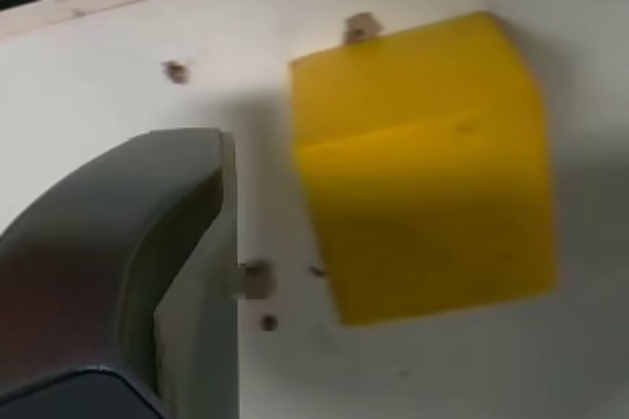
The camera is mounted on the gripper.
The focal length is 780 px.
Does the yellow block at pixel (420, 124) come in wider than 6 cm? no
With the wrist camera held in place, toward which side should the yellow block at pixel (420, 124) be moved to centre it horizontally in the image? left
